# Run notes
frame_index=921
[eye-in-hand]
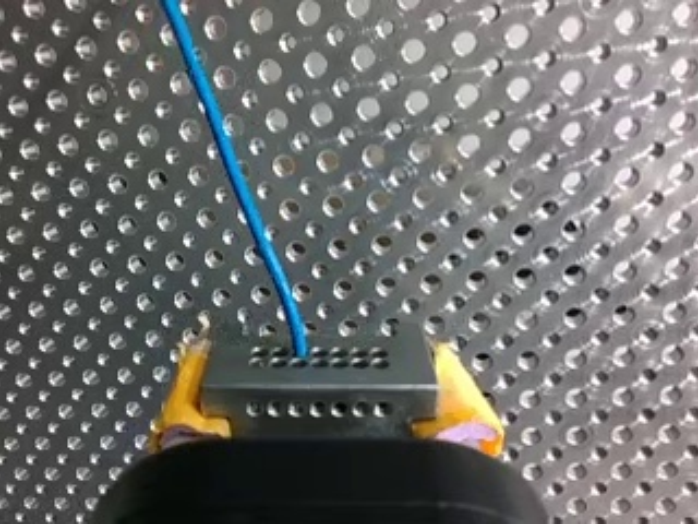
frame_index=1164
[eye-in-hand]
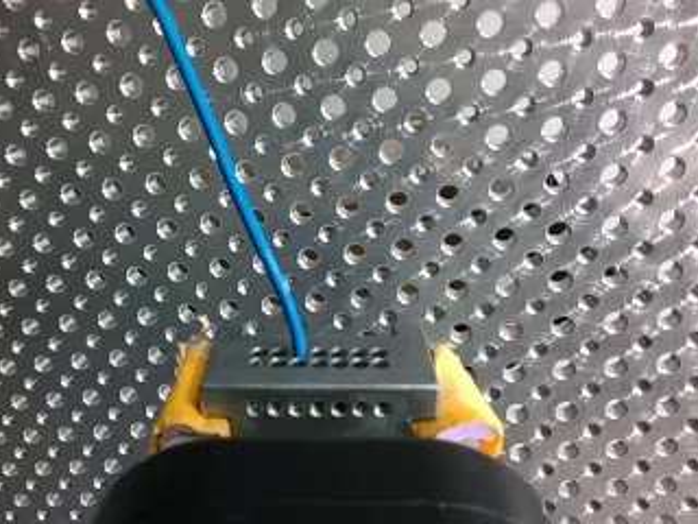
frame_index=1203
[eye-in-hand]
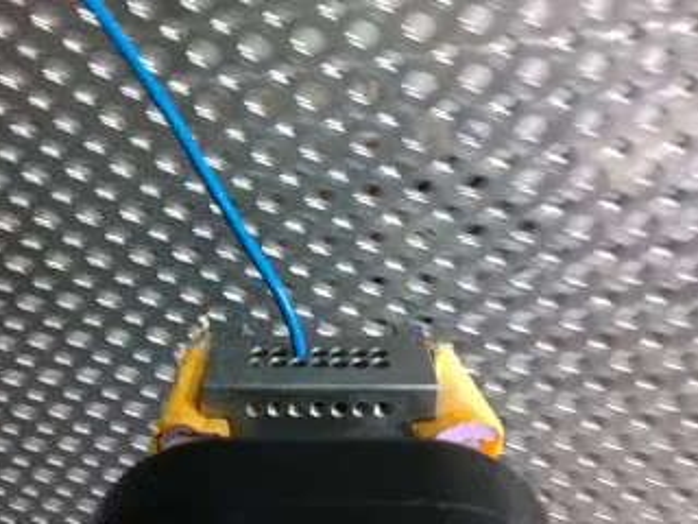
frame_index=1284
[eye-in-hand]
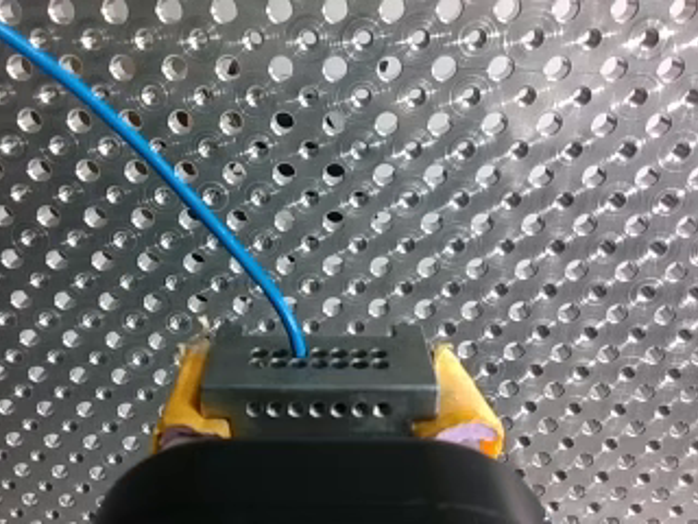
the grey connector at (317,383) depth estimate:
11.4 cm
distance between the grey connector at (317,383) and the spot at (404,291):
17.5 cm
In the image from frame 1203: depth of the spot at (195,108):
25.7 cm
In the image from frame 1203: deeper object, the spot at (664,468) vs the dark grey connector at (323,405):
the spot at (664,468)
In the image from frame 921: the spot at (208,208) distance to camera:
30.1 cm
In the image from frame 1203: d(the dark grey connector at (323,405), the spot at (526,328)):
18.1 cm
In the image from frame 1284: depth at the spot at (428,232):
27.4 cm
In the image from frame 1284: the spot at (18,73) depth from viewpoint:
24.9 cm
